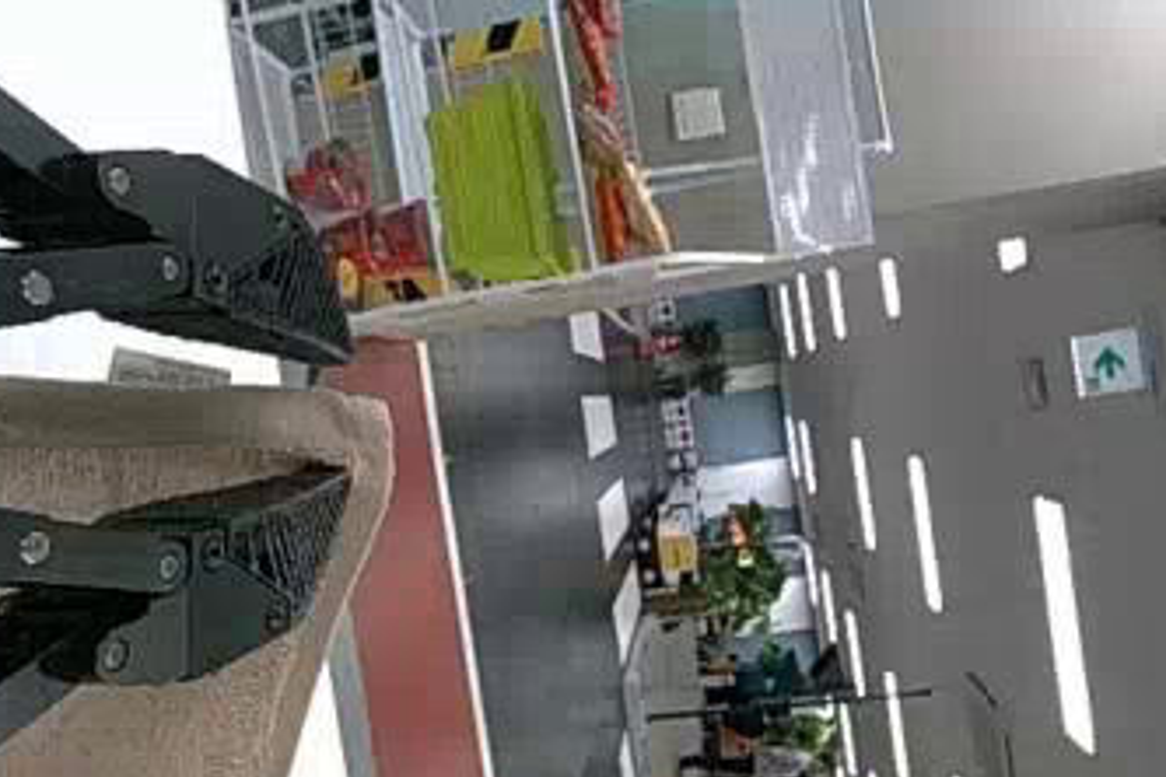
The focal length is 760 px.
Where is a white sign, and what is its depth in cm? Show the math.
Location: (1111, 372)
Edges: (1077, 367), (1143, 358)
Size in pixels = √((1143 − 1077)² + (367 − 358)²) = 67 px
True size ≈ 23.0 cm
Distance from the camera = focal length × true size ÷ size in pixels = 760 × 23.0 ÷ 67 = 260.9 cm
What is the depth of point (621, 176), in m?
1.31
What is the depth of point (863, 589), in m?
8.60
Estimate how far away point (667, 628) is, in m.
8.91
